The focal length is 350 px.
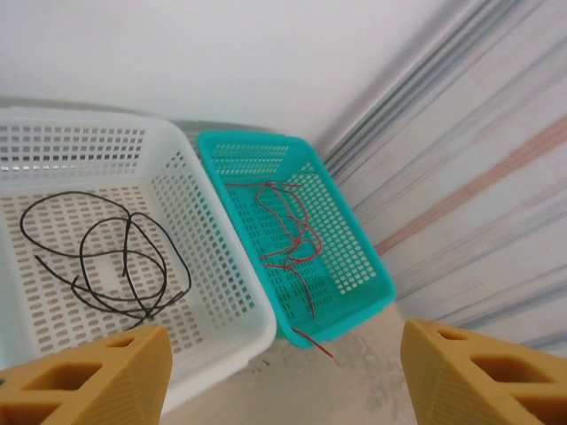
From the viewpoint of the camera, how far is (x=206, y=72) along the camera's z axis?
0.54m

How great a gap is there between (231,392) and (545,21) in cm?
75.8

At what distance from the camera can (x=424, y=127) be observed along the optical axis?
2.390 feet

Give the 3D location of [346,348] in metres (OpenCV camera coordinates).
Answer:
(0.115, 0.238, 0.592)

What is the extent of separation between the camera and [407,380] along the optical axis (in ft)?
0.30

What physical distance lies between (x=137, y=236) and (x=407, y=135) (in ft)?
1.93

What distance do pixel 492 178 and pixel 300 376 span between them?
0.50 metres

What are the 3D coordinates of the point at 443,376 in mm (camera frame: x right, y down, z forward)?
(34, 34, 70)

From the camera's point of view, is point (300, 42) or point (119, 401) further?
point (300, 42)

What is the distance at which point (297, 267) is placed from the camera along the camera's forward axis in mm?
627

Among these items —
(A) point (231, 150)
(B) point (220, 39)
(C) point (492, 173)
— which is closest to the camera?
(B) point (220, 39)

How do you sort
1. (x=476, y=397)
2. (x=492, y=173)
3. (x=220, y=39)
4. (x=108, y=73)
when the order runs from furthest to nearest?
(x=492, y=173), (x=220, y=39), (x=108, y=73), (x=476, y=397)

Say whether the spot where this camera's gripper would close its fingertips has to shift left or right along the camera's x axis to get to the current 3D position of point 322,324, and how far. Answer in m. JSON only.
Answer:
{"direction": "right", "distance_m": 0.061}

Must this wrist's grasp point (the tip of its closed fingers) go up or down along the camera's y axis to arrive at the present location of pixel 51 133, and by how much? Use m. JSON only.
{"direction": "up", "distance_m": 0.126}

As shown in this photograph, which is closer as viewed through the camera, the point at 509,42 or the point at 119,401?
the point at 119,401

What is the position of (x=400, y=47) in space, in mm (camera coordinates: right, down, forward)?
(251, -341, 716)

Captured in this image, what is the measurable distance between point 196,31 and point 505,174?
23.10 inches

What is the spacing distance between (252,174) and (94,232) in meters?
0.31

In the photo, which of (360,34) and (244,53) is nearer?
(244,53)

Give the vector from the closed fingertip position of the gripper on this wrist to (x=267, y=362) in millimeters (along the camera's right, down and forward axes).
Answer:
(-18, 184, 400)

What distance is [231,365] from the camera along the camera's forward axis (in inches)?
13.78

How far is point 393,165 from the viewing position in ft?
2.58

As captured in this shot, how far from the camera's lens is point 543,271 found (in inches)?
23.96

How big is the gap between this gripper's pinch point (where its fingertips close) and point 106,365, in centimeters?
4.4

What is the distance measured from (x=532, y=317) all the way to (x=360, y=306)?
349 millimetres

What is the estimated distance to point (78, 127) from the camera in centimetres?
42.2

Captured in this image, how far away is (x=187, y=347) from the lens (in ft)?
1.43
